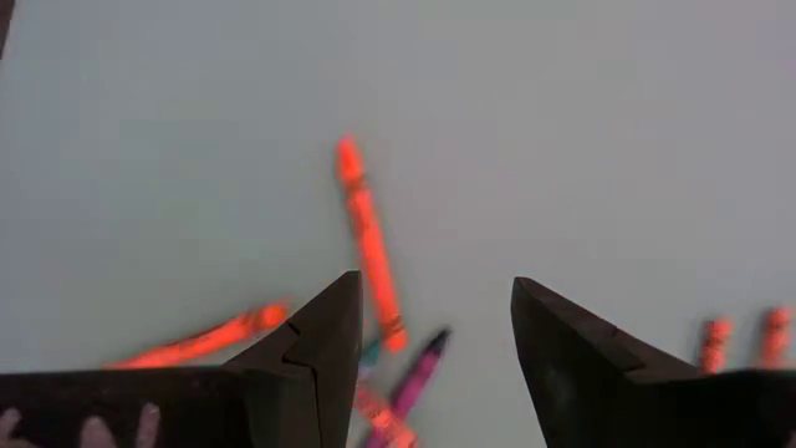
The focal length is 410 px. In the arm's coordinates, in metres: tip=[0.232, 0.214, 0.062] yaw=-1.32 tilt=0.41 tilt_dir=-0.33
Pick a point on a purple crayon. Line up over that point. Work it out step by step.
Purple crayon: at (417, 373)
Spot straight below the gripper: (393, 267)
Error right in the image ≈ 0.009 m
Error up in the image ≈ -0.045 m
Image right, in the arm's axes = (cos(yaw), sin(yaw)) = (cos(-1.32), sin(-1.32)) = (0.248, -0.969)
Image up, in the arm's axes = (-sin(yaw), cos(yaw)) = (0.969, 0.248)
Move = error right × image right + error up × image up = 0.009 × (0.248, -0.969) + (-0.045) × (0.969, 0.248) = (-0.041, -0.020) m
Goal = tip + move = (0.232, 0.214) + (-0.041, -0.020) = (0.191, 0.194) m
Distance to move = √((-0.041)² + (-0.020)²) = 0.046 m
Lined up before moving (within 0.02 m)? 0.046 ≥ 0.02, so no
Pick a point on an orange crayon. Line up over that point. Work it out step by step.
Orange crayon: at (367, 243)
Spot straight below the gripper: (393, 267)
Error right in the image ≈ -0.012 m
Error up in the image ≈ 0.010 m
Image right, in the arm's axes = (cos(yaw), sin(yaw)) = (cos(-1.32), sin(-1.32)) = (0.248, -0.969)
Image up, in the arm's axes = (-sin(yaw), cos(yaw)) = (0.969, 0.248)
Move = error right × image right + error up × image up = -0.012 × (0.248, -0.969) + 0.010 × (0.969, 0.248) = (0.007, 0.014) m
Goal = tip + move = (0.232, 0.214) + (0.007, 0.014) = (0.239, 0.228) m
Distance to move = √(0.007² + 0.014²) = 0.016 m
Lined up before moving (within 0.02 m)? 0.016 < 0.02, so yes
